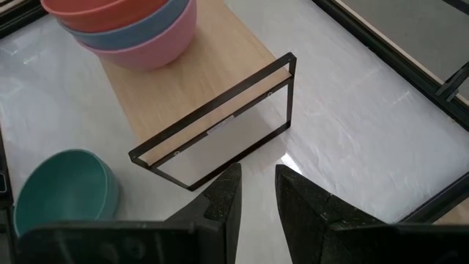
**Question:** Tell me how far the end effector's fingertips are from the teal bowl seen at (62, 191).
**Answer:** 432 mm

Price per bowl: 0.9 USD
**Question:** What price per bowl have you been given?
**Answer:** 0.9 USD

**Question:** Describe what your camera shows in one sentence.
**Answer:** A gripper's dark fingers reach over a shiny pale surface with a stack of colourful bowls on a black-framed wooden stand and a separate bowl at the left.

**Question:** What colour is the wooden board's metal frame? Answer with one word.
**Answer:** Black

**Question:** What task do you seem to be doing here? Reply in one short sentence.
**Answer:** I seem to be sorting or stacking bowls.

